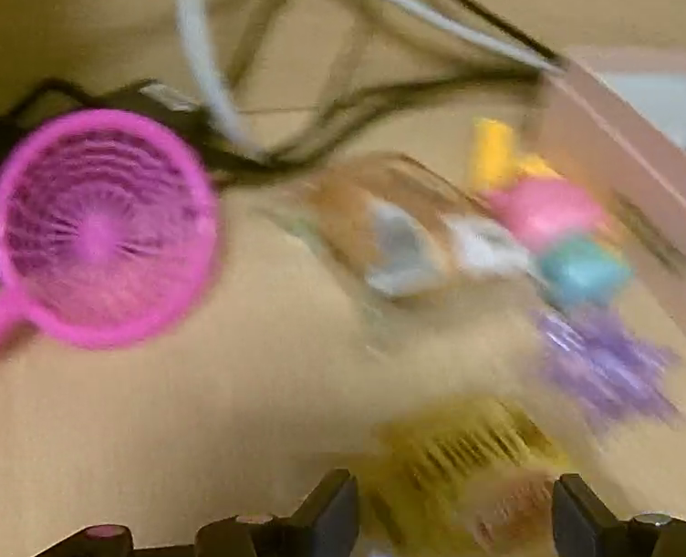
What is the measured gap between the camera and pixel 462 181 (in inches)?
11.93

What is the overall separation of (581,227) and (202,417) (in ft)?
0.54

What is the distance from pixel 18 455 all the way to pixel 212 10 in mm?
195

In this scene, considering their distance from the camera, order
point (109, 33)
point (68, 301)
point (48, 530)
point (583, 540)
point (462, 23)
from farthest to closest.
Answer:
1. point (462, 23)
2. point (109, 33)
3. point (68, 301)
4. point (48, 530)
5. point (583, 540)

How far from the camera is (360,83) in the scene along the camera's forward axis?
1.104ft

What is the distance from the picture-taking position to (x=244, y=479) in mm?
190

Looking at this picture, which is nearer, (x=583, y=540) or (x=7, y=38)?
(x=583, y=540)

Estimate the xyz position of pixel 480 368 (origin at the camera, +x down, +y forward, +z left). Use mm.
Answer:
(30, 227, -46)

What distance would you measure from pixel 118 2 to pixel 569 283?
21.4 cm

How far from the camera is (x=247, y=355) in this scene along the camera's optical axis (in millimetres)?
222

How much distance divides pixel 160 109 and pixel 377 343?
0.14 metres

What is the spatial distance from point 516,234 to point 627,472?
0.10 meters

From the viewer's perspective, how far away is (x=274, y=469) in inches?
7.58

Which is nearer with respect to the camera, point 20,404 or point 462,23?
point 20,404

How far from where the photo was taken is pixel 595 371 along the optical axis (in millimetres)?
230

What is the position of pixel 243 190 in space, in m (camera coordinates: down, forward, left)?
(-0.036, 0.282, 0.042)

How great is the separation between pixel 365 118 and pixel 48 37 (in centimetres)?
15.4

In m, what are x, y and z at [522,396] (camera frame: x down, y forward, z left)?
(0.039, 0.219, -0.059)

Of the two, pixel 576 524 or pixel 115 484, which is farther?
pixel 115 484

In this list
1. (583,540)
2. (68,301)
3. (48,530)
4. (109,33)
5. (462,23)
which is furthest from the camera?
(462,23)

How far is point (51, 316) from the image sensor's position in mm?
208

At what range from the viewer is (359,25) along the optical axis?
0.31m

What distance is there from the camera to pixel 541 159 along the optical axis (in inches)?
12.50
